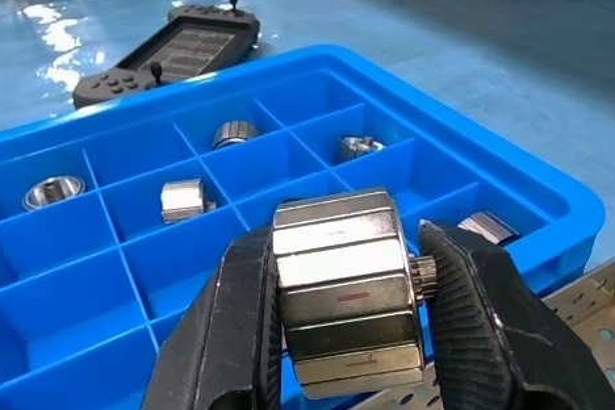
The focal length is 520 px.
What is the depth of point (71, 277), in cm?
22.5
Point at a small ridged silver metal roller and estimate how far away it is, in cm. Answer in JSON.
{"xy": [233, 133], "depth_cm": 30.5}
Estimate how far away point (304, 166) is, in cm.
30.1
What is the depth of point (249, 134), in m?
0.307
